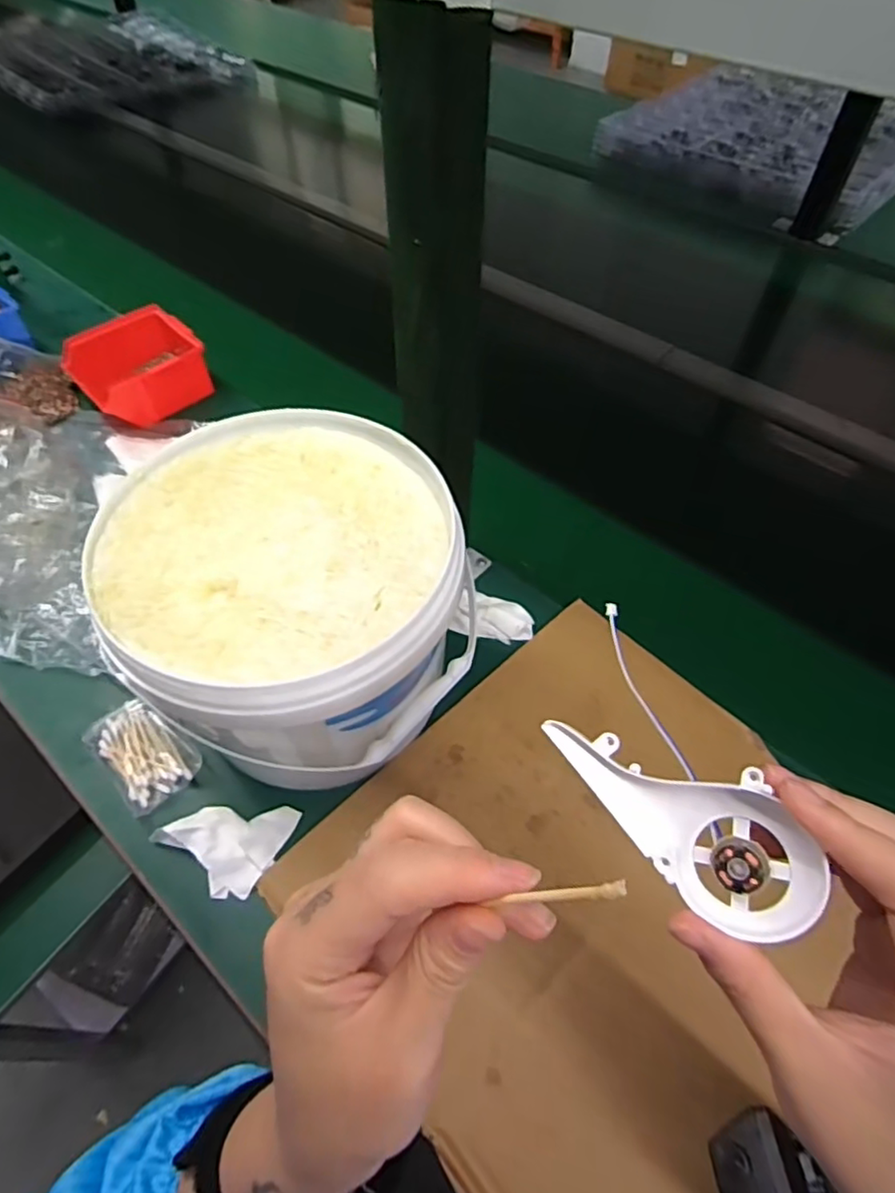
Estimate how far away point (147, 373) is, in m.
0.711
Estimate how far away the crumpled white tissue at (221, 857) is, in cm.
44.5
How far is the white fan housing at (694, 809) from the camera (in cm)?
21.2
